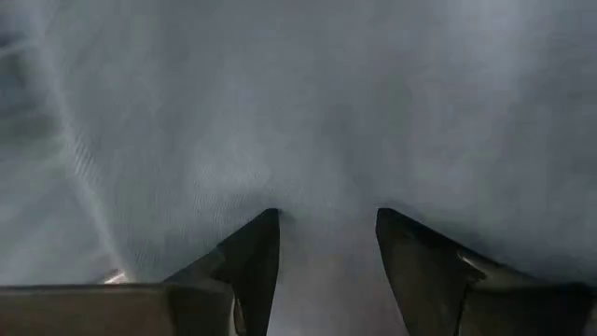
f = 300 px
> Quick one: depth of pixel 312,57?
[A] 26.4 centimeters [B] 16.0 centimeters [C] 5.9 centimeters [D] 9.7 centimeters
[D]
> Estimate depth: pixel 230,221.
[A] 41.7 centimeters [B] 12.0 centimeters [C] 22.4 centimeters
[B]
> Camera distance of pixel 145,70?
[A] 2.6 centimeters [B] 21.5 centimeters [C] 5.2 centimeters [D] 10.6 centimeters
[D]
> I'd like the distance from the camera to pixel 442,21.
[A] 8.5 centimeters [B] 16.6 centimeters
[A]
